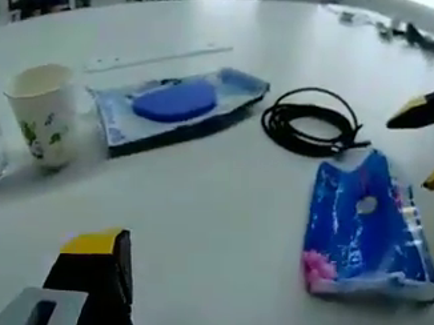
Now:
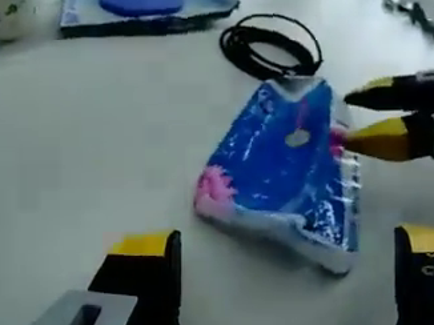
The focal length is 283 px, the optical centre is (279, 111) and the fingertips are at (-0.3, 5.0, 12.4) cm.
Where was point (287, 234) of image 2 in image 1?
[388, 288]
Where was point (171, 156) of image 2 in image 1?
[267, 252]
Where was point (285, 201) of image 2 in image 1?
[378, 262]
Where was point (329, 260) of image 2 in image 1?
[419, 295]
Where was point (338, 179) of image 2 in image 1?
[406, 227]
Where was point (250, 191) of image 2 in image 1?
[344, 261]
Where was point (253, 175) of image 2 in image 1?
[342, 247]
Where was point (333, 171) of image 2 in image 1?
[401, 222]
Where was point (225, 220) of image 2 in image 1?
[336, 292]
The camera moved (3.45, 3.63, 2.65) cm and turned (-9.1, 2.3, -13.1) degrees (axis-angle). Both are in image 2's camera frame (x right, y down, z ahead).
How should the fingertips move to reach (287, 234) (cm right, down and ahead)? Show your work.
In image 1: (388, 288)
Lens distortion: too large to triangulate
Depth ≈ 14.1 cm
Right of the camera ≈ 0.4 cm
Down from the camera ≈ 6.6 cm
From the fingertips = (right, down, depth) - fingertips = (0.4, 6.6, 14.1) - (-0.3, 5.0, 12.4) = (0.7, 1.6, 1.7) cm
Between the fingers? no
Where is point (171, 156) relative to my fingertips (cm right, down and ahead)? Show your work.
In image 1: (267, 252)
Lens distortion: noticeable, but triangulation still works here
Without the rotation = (267, 252) rotated by (9.1, -2.3, 13.1) degrees = (232, 193)
Shift in x = 232 - 171 = 61 px
Pixels from centre = 232 - 279 = -47 px
Depth = (focal length × move right - pixels from centre × move ahead) / shift = (283 × 3.45 - (-47) × 2.65) / 61 = (976.35 - (-124.55)) / 61 = 1100.9 / 61 = 18.0 cm
Right of the camera ≈ -7.4 cm
Down from the camera ≈ 3.0 cm
From the fingertips = (right, down, depth) - fingertips = (-7.4, 3.0, 18.0) - (-0.3, 5.0, 12.4) = (-7.1, -2.0, 5.6) cm
Between the fingers? no
